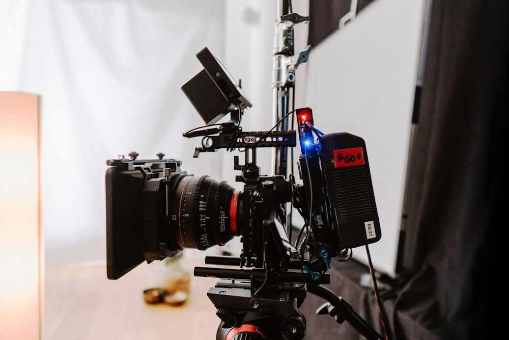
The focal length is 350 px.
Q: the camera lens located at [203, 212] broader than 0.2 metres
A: no
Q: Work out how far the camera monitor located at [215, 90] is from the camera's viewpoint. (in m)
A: 0.560 metres
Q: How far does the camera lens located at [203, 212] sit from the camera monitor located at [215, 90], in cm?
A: 19.2 centimetres
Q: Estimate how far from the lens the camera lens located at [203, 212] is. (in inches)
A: 21.8 inches
